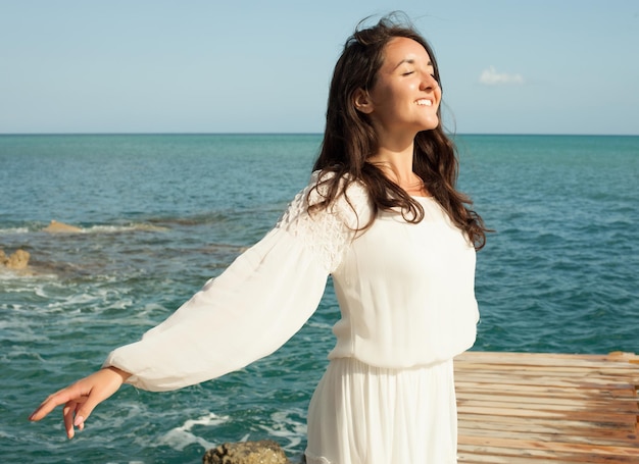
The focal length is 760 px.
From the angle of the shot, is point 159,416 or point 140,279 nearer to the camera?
point 159,416

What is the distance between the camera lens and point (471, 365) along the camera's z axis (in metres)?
6.68

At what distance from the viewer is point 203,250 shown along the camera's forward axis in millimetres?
18812

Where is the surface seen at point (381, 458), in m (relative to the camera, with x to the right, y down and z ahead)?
(0.17, 0.64, 2.15)

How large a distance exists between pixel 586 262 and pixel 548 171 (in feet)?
133

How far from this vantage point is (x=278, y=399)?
926 cm

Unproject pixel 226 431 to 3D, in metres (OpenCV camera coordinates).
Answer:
(-1.02, 2.19, 8.34)

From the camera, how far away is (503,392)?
6184mm

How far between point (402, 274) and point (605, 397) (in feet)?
15.1

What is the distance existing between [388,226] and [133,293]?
12620 mm

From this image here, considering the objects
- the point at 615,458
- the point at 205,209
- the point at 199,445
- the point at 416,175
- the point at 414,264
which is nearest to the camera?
the point at 414,264

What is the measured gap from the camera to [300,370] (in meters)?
10.3

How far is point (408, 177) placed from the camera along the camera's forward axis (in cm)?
245

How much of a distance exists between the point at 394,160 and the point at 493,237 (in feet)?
66.8

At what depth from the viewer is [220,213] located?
2797cm

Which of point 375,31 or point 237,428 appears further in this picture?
point 237,428

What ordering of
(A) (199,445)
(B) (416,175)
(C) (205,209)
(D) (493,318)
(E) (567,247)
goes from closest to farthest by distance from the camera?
(B) (416,175) → (A) (199,445) → (D) (493,318) → (E) (567,247) → (C) (205,209)

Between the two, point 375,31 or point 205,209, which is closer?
point 375,31

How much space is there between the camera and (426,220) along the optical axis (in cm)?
225

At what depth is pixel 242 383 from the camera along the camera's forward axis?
980 centimetres

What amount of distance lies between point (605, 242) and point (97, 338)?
15301 millimetres

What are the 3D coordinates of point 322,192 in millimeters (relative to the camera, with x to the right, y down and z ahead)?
(7, -112, 2150)

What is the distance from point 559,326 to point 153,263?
881 centimetres
